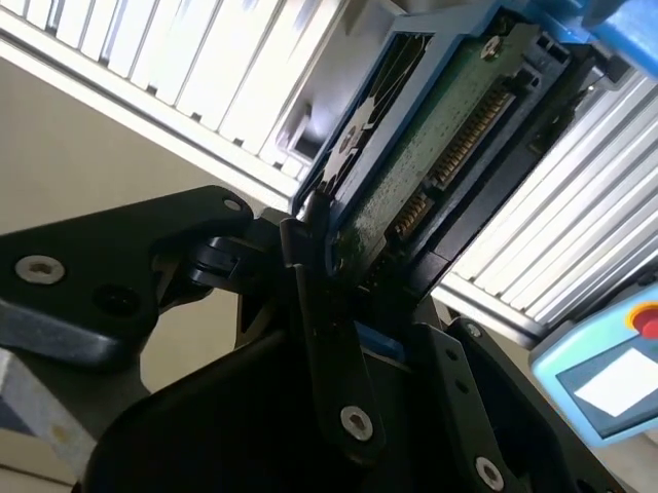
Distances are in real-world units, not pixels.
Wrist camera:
Q: Tell me the distance between the spot at pixel [473, 257] and the spot at pixel [440, 406].
A: roughly 36.6 centimetres
Q: the depth at the spot at pixel [140, 424]?
A: roughly 5.8 centimetres
Q: Estimate how far from the lens the spot at pixel [389, 163] is.
A: roughly 12.4 centimetres
